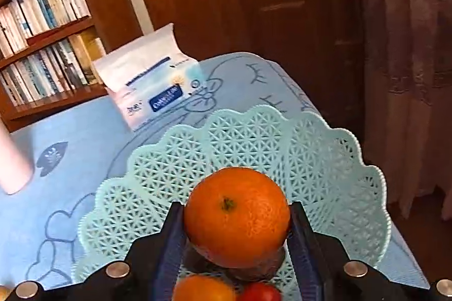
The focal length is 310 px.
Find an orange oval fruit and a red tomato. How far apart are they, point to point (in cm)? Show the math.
Orange oval fruit: at (235, 213), depth ≈ 10.0 cm
Red tomato: at (261, 300), depth ≈ 16.5 cm
Gap in the image plane ≈ 7.4 cm
Depth gap = 16.5 - 10.0 = 6.5 cm
Straight-line distance = √(gap in the image plane² + depth gap²) = √(7.4² + 6.5²) = 9.8 cm
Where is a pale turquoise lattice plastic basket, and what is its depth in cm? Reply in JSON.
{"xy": [314, 160], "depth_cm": 23.6}
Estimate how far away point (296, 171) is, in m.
0.248
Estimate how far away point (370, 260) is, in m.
0.143
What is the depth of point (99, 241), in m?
0.211
